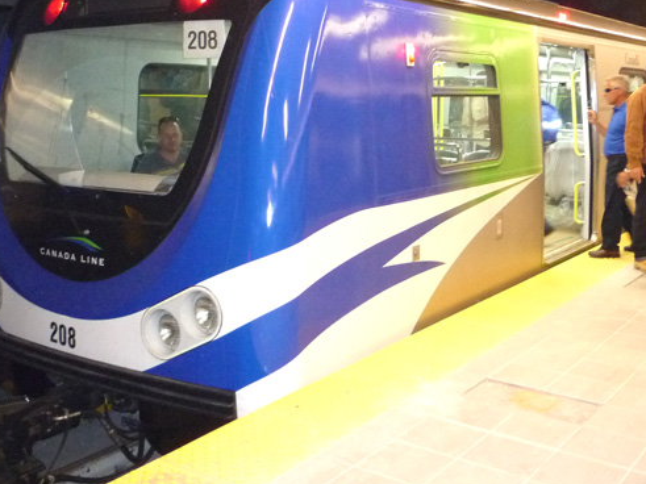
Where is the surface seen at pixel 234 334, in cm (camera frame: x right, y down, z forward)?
(-36, 38, 330)

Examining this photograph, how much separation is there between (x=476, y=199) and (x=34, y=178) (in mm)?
2450

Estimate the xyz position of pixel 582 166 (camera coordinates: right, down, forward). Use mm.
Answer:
(2516, -734, 7616)

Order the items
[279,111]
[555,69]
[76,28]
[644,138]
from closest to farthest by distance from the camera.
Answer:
[279,111] → [76,28] → [644,138] → [555,69]

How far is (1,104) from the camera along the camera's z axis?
4.27 m

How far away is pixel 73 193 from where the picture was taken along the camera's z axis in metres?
3.78

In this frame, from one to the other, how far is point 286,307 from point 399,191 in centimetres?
98

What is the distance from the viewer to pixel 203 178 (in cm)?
337

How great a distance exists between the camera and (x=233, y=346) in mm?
3305

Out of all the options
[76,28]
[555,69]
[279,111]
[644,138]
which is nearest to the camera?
[279,111]

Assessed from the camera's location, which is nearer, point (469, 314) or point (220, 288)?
point (220, 288)

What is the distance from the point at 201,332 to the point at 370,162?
112 cm

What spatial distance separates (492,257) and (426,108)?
4.13 feet

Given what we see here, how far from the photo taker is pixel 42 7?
13.6ft

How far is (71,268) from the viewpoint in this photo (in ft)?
12.4

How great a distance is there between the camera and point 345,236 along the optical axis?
3635 millimetres

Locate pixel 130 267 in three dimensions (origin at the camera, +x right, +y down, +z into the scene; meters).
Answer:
(-0.84, 0.11, 3.55)

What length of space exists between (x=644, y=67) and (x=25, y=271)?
20.5ft

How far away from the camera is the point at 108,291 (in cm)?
363

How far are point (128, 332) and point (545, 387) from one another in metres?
1.94

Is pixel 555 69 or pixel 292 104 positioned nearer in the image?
pixel 292 104

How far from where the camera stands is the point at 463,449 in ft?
10.3

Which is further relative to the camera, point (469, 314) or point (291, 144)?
point (469, 314)
